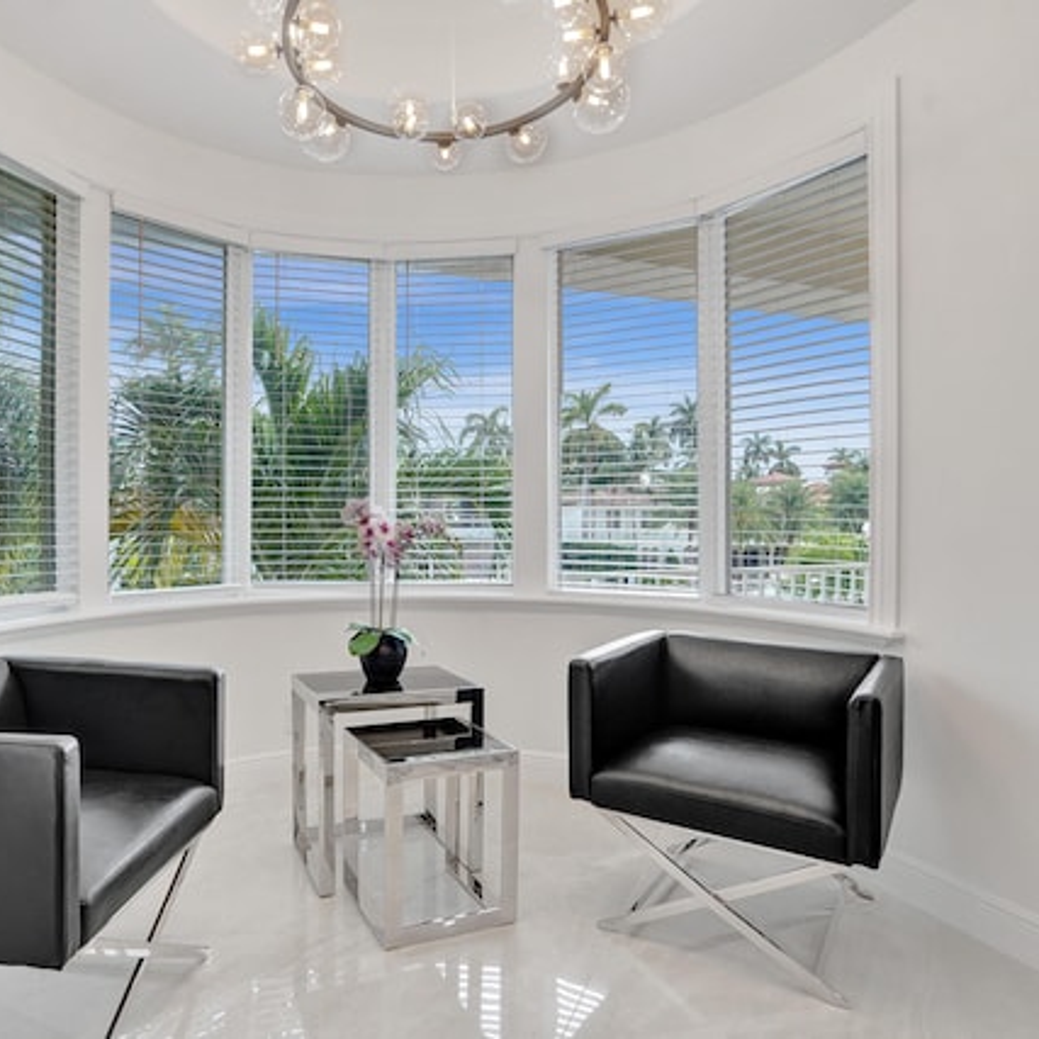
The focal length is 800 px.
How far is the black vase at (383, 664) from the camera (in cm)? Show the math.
Endpoints: (383, 635), (383, 693)
Physical span ≈ 19.1 cm
Span in the image = 693 − 635 = 58 px
Depth = focal length × physical span ÷ span in the image = 800 × 19.1 ÷ 58 = 263.4 cm
